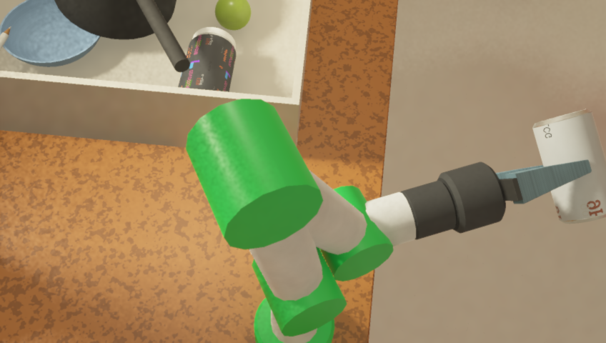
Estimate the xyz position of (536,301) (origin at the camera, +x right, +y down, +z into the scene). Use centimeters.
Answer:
(68.2, 37.9, 180.7)

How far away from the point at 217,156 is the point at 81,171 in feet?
1.75

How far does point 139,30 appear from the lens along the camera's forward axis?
0.97 metres

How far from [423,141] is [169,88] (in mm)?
1432

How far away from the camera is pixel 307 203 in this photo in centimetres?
42.3

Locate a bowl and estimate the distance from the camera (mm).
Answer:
[44, 35], 1016 mm

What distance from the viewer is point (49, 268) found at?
792mm

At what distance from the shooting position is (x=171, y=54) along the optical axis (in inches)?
32.07

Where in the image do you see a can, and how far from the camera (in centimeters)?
[572,147], 68.9 centimeters

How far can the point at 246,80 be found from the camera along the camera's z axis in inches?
38.87

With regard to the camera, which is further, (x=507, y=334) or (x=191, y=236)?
(x=507, y=334)

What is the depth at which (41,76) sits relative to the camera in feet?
2.68

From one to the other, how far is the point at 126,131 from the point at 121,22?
0.589ft

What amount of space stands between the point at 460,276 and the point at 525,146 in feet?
1.90

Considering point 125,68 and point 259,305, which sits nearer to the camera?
point 259,305

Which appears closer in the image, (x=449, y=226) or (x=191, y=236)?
(x=449, y=226)

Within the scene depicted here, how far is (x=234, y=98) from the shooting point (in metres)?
0.81

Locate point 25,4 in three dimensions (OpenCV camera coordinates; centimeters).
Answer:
(-45.1, -27.1, 100.3)

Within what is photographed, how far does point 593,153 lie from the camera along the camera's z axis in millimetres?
689
